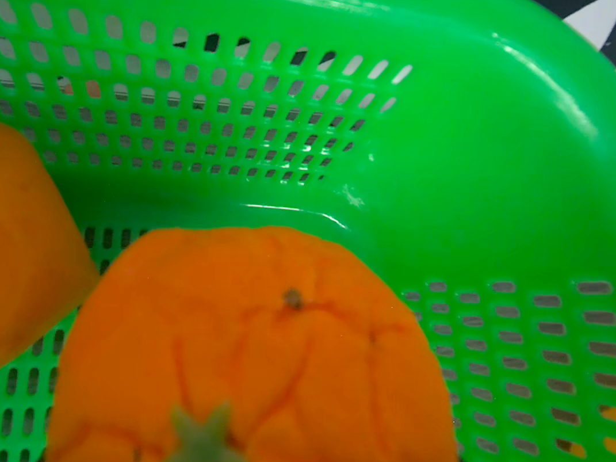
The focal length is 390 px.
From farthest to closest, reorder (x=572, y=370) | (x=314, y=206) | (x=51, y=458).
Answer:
(x=314, y=206), (x=572, y=370), (x=51, y=458)

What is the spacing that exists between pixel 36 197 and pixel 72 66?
3.2cm

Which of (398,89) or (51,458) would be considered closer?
(51,458)

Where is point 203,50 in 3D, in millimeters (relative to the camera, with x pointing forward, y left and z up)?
(90, 26, 42)

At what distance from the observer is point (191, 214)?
15.2 cm

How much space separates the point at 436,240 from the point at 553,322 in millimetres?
41

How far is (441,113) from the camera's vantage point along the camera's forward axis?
12.0 cm

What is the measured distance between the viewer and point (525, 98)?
0.11 m

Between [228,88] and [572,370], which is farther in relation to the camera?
[572,370]

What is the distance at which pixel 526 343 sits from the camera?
13.6cm

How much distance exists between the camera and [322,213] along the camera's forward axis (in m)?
0.17

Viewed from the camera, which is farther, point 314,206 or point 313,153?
point 314,206

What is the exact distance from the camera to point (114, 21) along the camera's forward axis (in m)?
0.08

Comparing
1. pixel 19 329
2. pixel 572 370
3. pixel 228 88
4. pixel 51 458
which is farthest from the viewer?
pixel 572 370

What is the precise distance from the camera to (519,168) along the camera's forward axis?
119 millimetres

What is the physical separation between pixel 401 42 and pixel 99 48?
73 millimetres

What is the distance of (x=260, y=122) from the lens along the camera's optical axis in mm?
119

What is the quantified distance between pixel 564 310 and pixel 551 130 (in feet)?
0.16

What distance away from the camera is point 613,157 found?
107 millimetres

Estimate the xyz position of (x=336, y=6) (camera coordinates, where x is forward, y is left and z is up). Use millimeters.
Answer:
(84, -6, 46)

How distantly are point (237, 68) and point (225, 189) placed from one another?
61 mm

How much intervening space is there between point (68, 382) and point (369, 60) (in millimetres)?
94

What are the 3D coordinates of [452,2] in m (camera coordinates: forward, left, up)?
(0.093, -0.033, 0.050)
